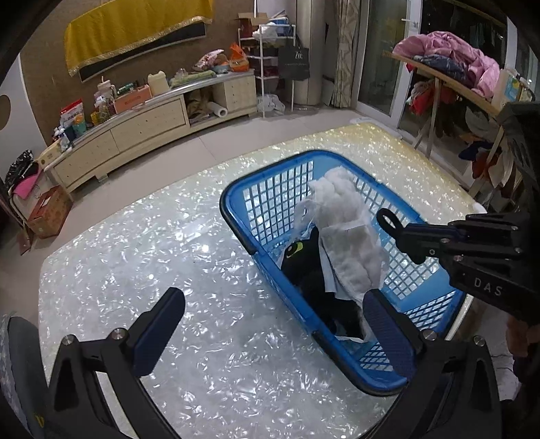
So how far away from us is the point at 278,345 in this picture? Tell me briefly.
0.24 meters from the camera.
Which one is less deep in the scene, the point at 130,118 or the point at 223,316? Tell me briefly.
Pretty sure it's the point at 223,316.
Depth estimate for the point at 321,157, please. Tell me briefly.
It's 0.28 meters away.
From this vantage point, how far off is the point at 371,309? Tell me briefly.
Around 0.10 meters.
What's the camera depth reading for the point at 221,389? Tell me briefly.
It's about 0.20 meters away.
